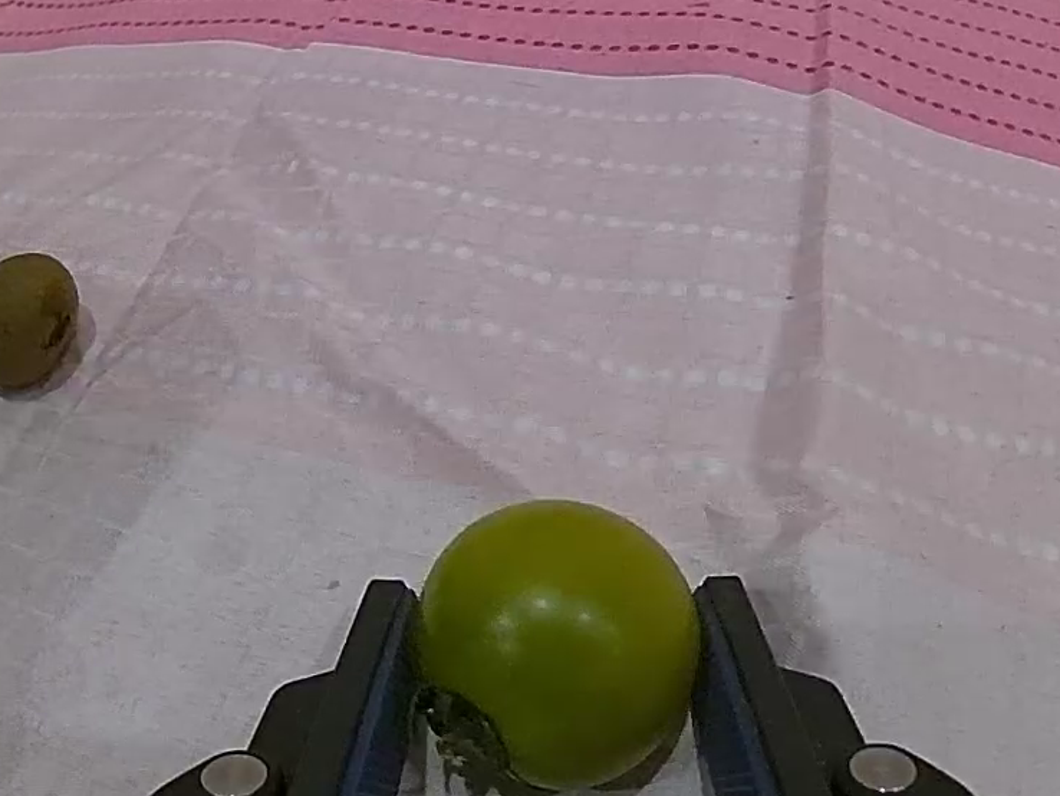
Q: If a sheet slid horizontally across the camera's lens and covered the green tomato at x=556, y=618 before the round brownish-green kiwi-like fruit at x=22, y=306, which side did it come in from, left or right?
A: Right.
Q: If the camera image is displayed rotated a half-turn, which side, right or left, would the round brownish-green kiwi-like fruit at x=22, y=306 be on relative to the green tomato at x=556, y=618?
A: Right.
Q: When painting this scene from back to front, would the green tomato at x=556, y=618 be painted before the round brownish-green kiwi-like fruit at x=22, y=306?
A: No.
